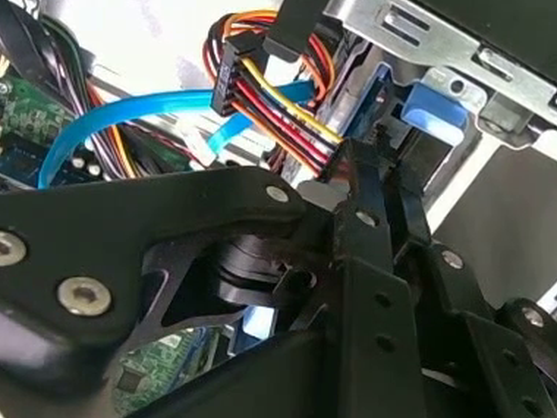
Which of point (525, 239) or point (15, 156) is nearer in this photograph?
point (525, 239)

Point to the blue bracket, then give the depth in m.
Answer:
[433, 116], 0.146 m

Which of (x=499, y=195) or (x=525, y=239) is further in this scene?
(x=499, y=195)

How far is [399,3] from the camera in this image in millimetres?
126

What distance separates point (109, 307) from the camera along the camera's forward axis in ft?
0.239

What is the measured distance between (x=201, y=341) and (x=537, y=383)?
1.029 feet

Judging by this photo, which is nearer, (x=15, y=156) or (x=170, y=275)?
(x=170, y=275)

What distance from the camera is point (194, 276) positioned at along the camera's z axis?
110 mm

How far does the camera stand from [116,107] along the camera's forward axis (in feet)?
0.620

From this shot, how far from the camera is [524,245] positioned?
8.59 inches

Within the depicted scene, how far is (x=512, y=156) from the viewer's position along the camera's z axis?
27.1 centimetres

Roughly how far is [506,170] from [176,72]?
18.1 centimetres

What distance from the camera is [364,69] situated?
0.556 ft

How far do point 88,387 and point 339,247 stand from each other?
0.170 feet

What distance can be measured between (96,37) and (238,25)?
183mm

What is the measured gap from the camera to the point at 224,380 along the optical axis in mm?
74

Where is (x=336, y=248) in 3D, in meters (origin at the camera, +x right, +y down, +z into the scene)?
(0.011, 0.007, 0.108)

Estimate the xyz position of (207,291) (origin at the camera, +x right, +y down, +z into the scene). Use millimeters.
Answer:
(-13, 16, 112)
